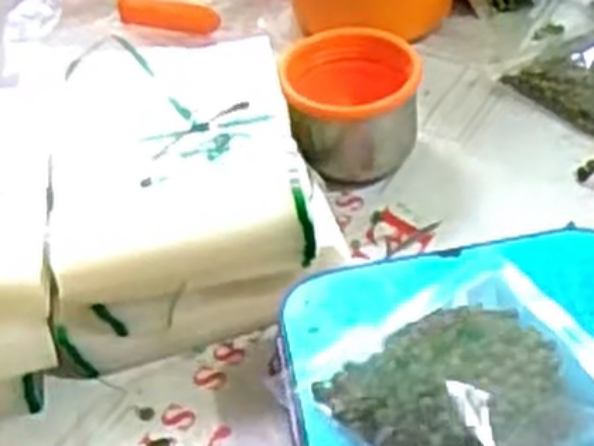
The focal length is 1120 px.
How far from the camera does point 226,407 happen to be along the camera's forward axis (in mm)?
482

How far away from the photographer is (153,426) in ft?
1.562

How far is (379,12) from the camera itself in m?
0.671

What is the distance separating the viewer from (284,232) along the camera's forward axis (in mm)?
479

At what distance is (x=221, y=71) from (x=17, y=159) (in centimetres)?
10.5

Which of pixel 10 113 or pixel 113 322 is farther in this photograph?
pixel 10 113

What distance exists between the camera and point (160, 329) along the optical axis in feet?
1.614

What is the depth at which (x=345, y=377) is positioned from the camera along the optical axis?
16.36 inches

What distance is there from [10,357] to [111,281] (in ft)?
0.180

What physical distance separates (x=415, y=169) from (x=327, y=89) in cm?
6.2

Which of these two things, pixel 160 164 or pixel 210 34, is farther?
pixel 210 34

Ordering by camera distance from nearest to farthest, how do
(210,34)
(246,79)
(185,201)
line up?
(185,201), (246,79), (210,34)

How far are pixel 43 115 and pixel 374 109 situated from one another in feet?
0.526

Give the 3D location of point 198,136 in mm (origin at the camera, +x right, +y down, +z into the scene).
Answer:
(-46, -41, 532)

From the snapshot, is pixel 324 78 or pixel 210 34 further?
pixel 210 34

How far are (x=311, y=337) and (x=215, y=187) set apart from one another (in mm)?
89

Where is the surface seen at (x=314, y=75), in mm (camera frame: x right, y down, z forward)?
(10, -77, 585)

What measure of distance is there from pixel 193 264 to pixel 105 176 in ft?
0.230

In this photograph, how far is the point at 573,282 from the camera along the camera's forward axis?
444 mm

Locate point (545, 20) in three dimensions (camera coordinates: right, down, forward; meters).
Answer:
(0.148, -0.121, 0.657)

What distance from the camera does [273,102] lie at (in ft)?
1.775

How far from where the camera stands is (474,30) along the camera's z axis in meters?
0.664

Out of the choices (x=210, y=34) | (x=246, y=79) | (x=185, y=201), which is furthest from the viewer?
(x=210, y=34)
